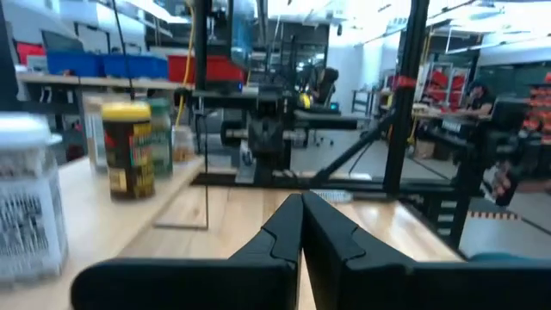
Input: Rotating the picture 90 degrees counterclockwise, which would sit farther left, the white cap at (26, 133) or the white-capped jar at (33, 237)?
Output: the white cap
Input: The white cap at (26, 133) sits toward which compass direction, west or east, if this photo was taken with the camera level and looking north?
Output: west
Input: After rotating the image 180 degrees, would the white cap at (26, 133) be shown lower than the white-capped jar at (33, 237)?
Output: yes
